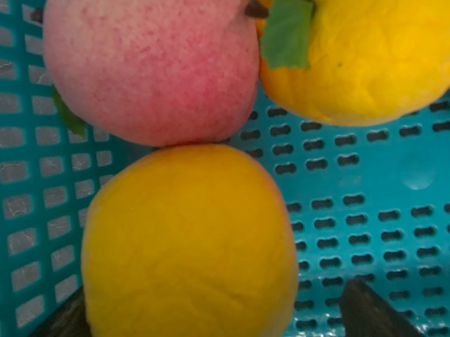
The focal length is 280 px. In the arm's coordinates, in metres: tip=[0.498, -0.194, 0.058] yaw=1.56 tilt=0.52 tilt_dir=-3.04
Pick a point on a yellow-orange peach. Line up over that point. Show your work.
Yellow-orange peach: pixel (187, 262)
Going straight down, the gripper lands at: (221, 292)
Error right in the image ≈ -0.007 m
Error up in the image ≈ 0.019 m
Image right, in the arm's axes = (cos(yaw), sin(yaw)) = (cos(1.56), sin(1.56)) = (0.011, 1.000)
Image up, in the arm's axes = (-sin(yaw), cos(yaw)) = (-1.000, 0.011)
Move = error right × image right + error up × image up = -0.007 × (0.011, 1.000) + 0.019 × (-1.000, 0.011) = (-0.019, -0.007) m
Target = tip + move = (0.498, -0.194) + (-0.019, -0.007) = (0.479, -0.201) m
Distance to move = √((-0.019)² + (-0.007)²) = 0.02025 m
Lined up to begin with (within 0.02 m)? 0.02025 ≥ 0.02, so no
